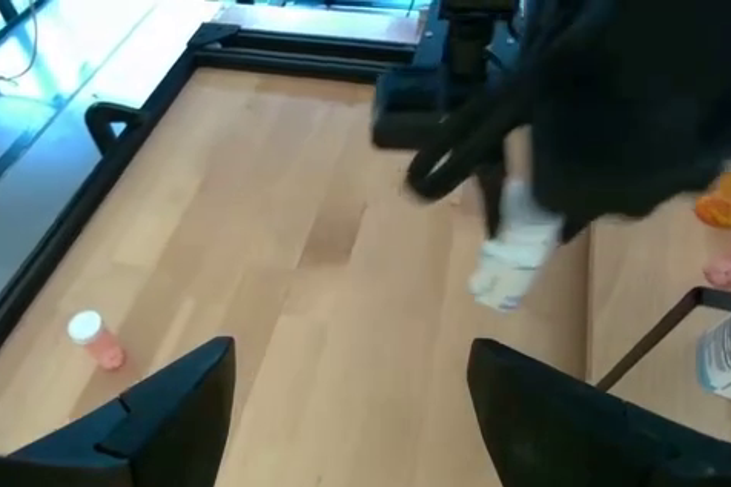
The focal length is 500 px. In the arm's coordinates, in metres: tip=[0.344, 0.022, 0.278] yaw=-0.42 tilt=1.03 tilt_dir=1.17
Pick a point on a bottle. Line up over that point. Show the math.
Bottle: pixel (518, 254)
Spot straight below the gripper: below the image
Error right in the image ≈ 0.112 m
Error up in the image ≈ 0.146 m
Image right, in the arm's axes = (cos(yaw), sin(yaw)) = (cos(-0.42), sin(-0.42)) = (0.913, -0.408)
Image up, in the arm's axes = (-sin(yaw), cos(yaw)) = (0.408, 0.913)
Move = error right · image right + error up · image up = 0.112 · (0.913, -0.408) + 0.146 · (0.408, 0.913) = (0.162, 0.088) m
Goal = tip + move = (0.344, 0.022) + (0.162, 0.088) = (0.506, 0.110) m
Distance to move = √(0.162² + 0.088²) = 0.184 m
Lined up before the move (within 0.02 m)? 0.184 ≥ 0.02, so no
